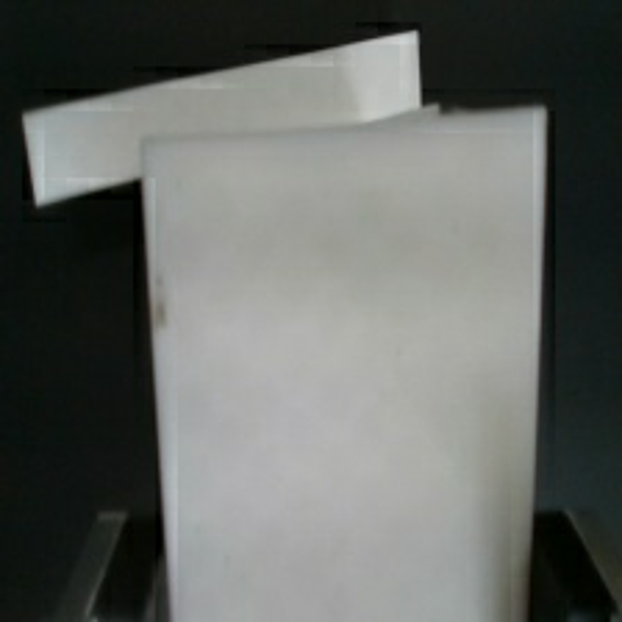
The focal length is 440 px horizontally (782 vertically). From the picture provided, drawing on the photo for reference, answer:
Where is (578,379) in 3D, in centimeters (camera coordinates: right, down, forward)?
(16.1, 2.5, 26.9)

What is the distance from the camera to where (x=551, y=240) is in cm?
25.5

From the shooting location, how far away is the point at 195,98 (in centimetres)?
18.6

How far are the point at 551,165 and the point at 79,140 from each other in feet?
0.789

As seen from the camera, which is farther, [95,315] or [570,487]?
[570,487]

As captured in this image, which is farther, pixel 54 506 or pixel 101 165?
pixel 54 506

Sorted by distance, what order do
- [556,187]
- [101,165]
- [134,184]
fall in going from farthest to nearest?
1. [556,187]
2. [134,184]
3. [101,165]

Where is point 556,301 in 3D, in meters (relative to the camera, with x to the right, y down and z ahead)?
(0.143, -0.002, 0.260)

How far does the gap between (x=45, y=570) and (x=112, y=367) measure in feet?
0.239

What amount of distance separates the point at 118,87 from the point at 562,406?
0.269 m

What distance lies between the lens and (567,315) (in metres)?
0.263

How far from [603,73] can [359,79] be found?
0.504 ft

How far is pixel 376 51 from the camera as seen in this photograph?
0.193 metres

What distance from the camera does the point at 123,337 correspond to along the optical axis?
0.225 meters

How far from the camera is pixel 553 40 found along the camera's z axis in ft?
0.788

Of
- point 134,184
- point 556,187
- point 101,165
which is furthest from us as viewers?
point 556,187

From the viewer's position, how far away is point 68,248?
216 mm

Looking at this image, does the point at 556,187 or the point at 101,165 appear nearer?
the point at 101,165

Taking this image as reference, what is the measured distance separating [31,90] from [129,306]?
7.1 centimetres

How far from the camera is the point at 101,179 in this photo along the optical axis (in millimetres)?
186

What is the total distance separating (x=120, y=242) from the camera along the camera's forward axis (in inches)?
8.62

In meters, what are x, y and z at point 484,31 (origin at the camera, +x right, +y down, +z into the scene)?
(0.090, -0.082, 0.234)

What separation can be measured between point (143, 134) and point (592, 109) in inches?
9.42
